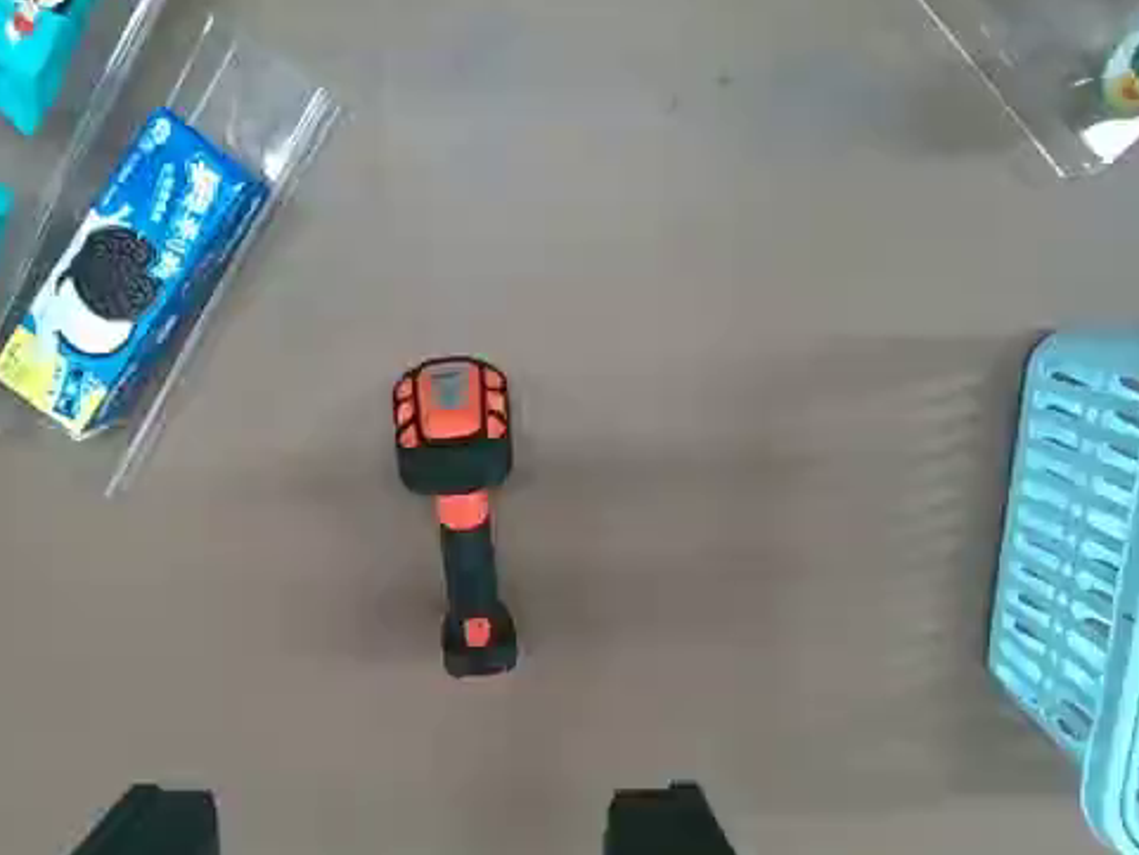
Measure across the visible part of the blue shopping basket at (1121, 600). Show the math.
True span ≈ 28.6 cm
Edges: (1107, 335), (1107, 844)
Span in the image = 844 - 335 = 509 px
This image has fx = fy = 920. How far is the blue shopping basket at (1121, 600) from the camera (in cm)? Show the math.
Depth = focal length × true span / span in the image = 920 × 28.6 / 509 = 51.7 cm
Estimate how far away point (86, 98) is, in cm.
51.6
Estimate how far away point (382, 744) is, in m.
0.67
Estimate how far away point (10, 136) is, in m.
0.56
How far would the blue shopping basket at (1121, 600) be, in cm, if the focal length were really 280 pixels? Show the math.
Depth = focal length × true span / span in the image = 280 × 28.6 / 509 = 15.7 cm
